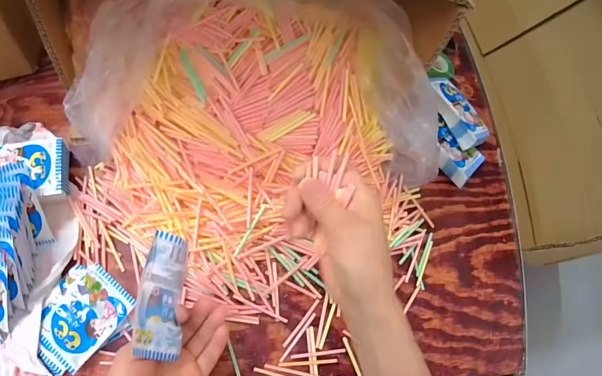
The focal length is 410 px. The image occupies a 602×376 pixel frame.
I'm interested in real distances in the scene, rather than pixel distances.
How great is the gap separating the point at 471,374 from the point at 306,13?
474 millimetres

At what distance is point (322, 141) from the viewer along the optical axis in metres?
0.458

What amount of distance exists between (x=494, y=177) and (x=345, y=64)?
0.911 feet

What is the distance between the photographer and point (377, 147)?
493mm

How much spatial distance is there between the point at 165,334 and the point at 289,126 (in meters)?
0.259

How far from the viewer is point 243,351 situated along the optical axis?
39.2 centimetres

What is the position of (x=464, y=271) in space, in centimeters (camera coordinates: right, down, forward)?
(21.7, 9.8, 49.0)

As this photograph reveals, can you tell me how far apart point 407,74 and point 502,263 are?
299mm

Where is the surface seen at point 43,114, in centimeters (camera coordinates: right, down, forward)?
(-32.5, -11.0, 44.6)

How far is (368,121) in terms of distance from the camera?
0.470 metres

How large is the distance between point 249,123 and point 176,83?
3.54 inches

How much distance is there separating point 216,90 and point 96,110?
12.9 centimetres

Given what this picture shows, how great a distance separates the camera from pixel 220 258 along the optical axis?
409 mm

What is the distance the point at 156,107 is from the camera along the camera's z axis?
407 millimetres

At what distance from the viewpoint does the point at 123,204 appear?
0.409 meters

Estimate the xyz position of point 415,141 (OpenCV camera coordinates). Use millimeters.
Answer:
(115, -48, 394)

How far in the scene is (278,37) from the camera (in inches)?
17.75

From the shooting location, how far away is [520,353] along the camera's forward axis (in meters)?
0.469
